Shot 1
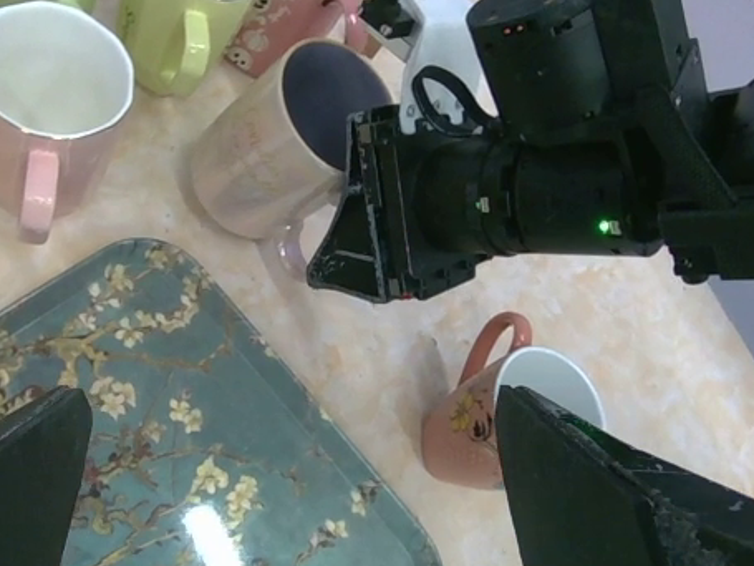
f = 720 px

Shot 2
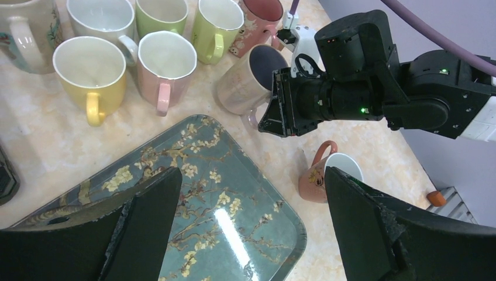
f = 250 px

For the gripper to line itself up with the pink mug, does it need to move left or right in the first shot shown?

left

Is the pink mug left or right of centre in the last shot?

left

